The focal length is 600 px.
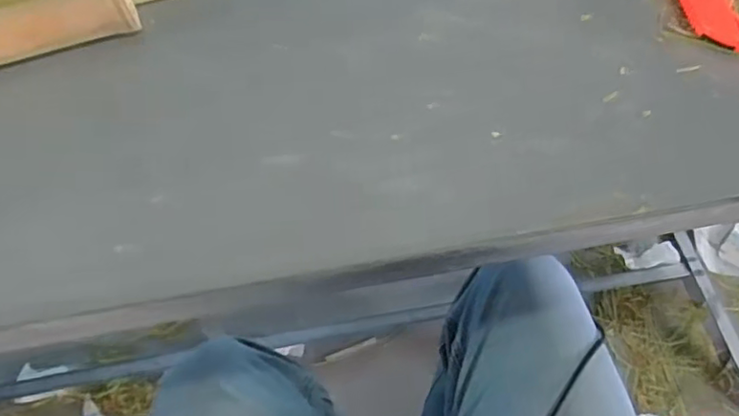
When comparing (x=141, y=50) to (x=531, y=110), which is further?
(x=141, y=50)

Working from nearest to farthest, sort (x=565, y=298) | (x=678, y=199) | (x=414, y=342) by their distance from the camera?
(x=678, y=199)
(x=565, y=298)
(x=414, y=342)

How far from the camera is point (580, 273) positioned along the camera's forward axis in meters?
1.20

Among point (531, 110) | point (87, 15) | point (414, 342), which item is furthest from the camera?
point (414, 342)

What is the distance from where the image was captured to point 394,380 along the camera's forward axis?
42.24 inches

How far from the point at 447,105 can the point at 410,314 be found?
833mm

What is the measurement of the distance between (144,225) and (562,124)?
24.7 cm

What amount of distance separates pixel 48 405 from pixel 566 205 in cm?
107.6

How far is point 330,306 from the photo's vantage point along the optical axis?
117.1 cm

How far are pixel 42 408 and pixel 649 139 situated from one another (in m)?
1.12

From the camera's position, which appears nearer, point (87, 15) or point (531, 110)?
point (531, 110)

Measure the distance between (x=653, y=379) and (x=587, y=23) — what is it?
894 mm

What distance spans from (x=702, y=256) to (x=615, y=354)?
30.2 centimetres

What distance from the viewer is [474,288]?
67.8cm

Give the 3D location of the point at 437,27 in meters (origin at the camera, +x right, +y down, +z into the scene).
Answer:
(0.049, -0.129, 0.413)

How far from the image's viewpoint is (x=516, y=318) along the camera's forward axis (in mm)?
611

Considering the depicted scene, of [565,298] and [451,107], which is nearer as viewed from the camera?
[451,107]

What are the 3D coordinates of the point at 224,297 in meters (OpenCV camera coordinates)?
(-0.250, 0.157, 1.136)

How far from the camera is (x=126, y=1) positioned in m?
0.42

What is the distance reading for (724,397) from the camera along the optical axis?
1.05 metres

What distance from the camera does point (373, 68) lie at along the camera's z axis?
394mm

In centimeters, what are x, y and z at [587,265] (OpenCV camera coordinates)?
(46.0, 12.1, 120.8)

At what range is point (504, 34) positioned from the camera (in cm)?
40.5
